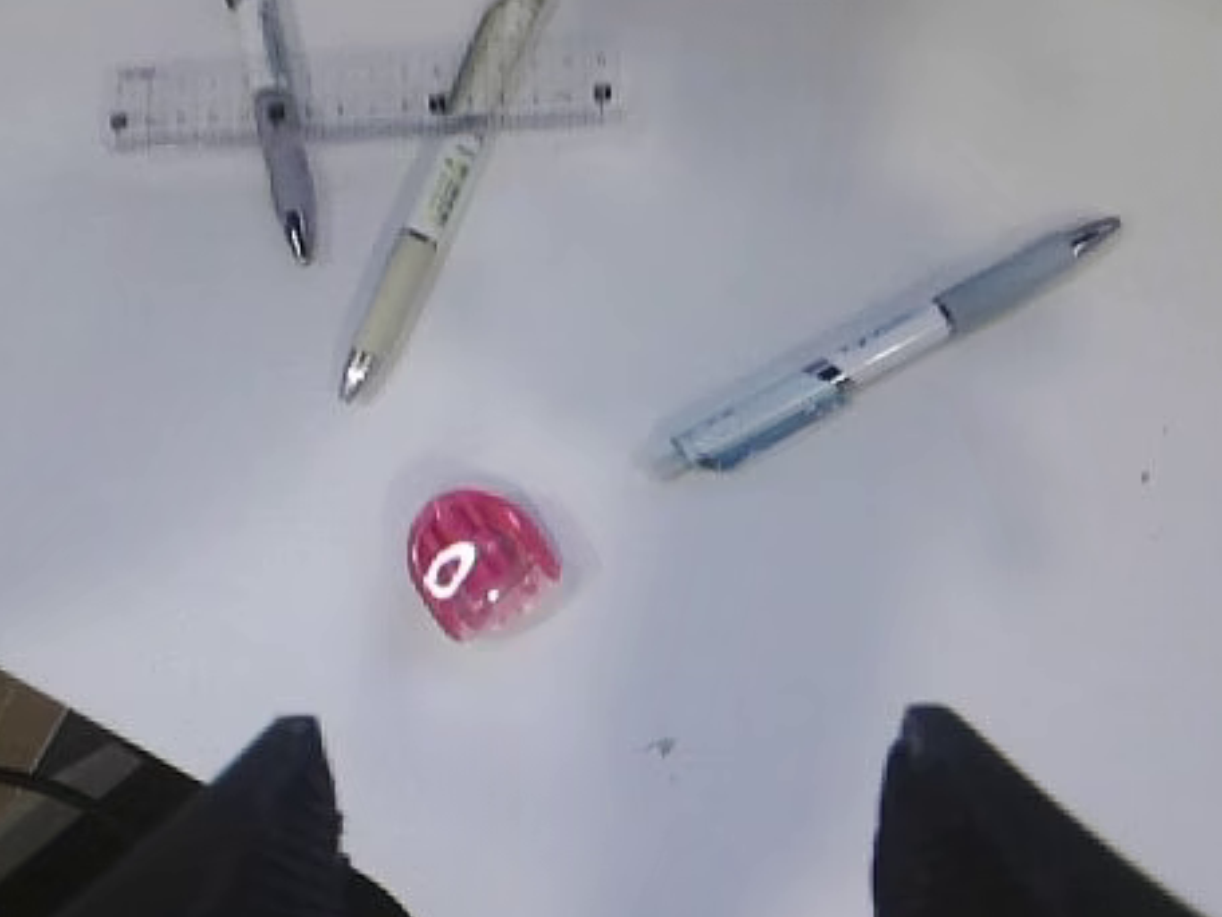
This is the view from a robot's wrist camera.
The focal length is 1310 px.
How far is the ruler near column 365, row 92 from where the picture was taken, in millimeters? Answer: 404mm
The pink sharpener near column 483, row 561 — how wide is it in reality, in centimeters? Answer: 3.7cm
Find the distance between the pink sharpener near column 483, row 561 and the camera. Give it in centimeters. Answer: 36.8cm
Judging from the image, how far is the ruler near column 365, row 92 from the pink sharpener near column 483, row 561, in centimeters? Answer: 15.1cm
